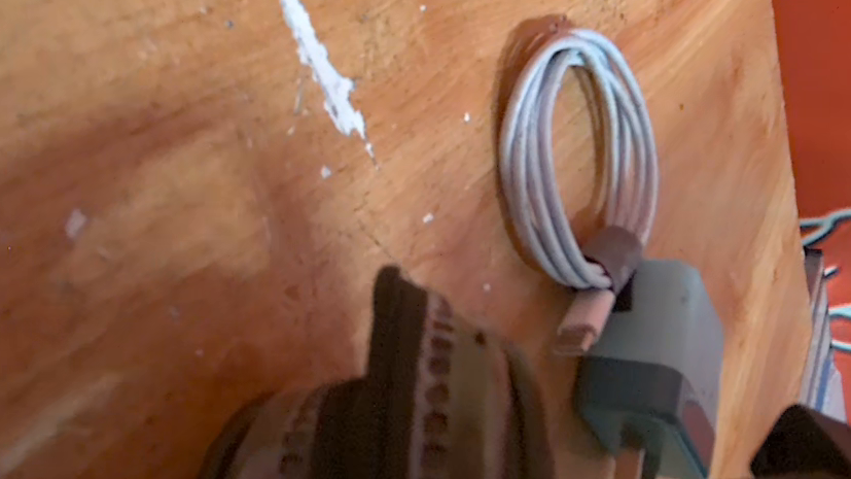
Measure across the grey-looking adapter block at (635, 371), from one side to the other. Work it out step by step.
True span ≈ 3.7 cm
Edge pixels: (579, 367), (719, 379)
Apparent span = √((719 − 579)² + (379 − 367)²) = 141 px
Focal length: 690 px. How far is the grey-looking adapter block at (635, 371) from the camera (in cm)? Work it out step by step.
Distance from the camera = focal length × true span / apparent span = 690 × 3.7 / 141 = 18.1 cm
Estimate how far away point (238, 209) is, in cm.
9.9
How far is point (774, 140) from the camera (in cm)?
36.8
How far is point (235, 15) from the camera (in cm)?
9.9
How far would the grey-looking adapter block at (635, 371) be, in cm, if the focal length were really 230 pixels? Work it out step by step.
Distance from the camera = focal length × true span / apparent span = 230 × 3.7 / 141 = 6.0 cm
